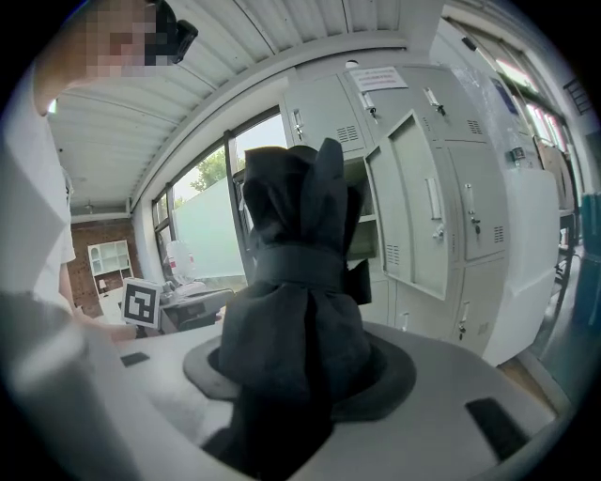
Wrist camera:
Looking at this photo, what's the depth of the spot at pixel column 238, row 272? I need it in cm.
163.7 cm.
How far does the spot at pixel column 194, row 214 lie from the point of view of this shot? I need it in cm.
173.4 cm.
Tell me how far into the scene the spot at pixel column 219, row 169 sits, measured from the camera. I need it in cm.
150.9 cm.
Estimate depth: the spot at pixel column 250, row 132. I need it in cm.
135.3 cm.
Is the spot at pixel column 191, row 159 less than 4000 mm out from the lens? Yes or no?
Yes.
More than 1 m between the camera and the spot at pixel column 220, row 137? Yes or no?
Yes.
